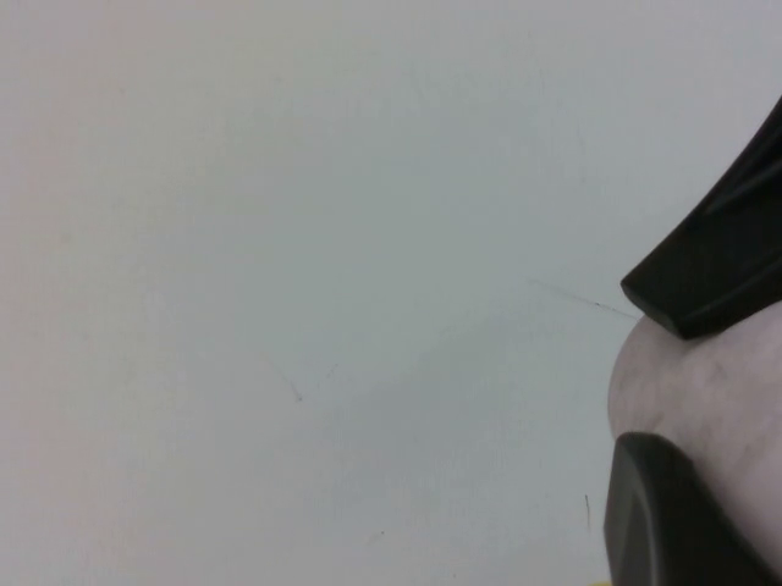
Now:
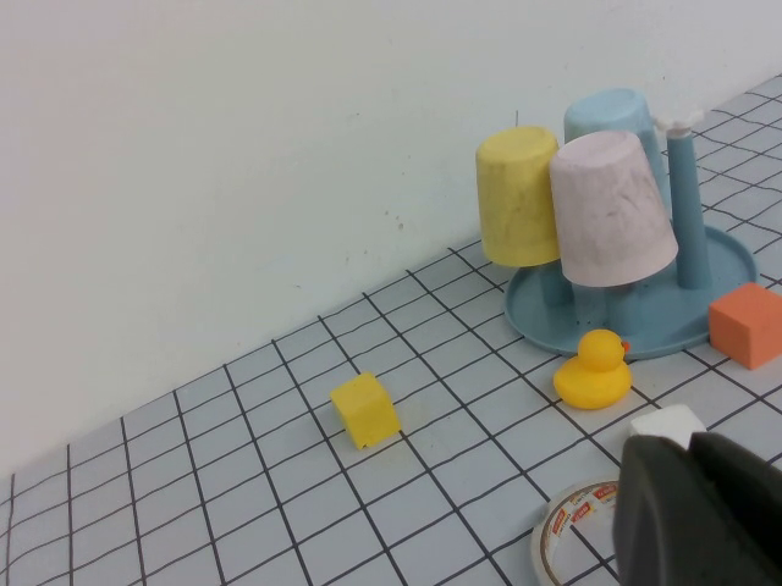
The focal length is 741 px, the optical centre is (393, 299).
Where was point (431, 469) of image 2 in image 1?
out of view
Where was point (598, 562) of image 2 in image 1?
out of view
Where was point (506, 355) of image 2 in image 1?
out of view
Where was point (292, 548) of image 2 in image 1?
out of view
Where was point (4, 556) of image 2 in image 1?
out of view
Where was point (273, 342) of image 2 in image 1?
out of view
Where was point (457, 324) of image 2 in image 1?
out of view
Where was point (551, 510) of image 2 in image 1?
out of view
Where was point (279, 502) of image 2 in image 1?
out of view
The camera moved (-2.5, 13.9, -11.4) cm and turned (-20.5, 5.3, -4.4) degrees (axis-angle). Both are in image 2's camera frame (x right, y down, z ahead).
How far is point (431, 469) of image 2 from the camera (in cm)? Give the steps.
In image 1: out of view, so can't triangulate
Depth ≈ 48.6 cm
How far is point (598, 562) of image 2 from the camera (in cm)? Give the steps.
In image 1: out of view, so can't triangulate
Depth ≈ 39.3 cm
